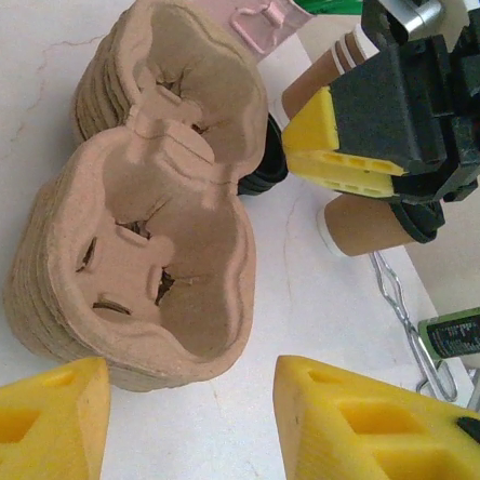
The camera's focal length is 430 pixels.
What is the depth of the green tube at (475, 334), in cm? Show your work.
True span: about 5.0 cm
Edge pixels: (471, 308), (479, 353)
Span in the image = sqrt((479 - 471)^2 + (353 - 308)^2) = 46 px
Distance = focal length * true span / span in the image = 430 * 5.0 / 46 = 46.7 cm
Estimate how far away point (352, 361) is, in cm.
40.1
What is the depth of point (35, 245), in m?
0.166
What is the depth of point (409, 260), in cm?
59.5
